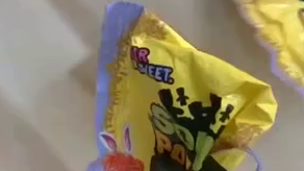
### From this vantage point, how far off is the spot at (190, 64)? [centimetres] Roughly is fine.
9

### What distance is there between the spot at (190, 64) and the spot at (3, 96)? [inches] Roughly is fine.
4

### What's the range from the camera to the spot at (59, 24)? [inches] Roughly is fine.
6

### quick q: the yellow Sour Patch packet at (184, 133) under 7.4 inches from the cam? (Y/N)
Y

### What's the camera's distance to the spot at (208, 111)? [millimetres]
89

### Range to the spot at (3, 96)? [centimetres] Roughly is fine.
15

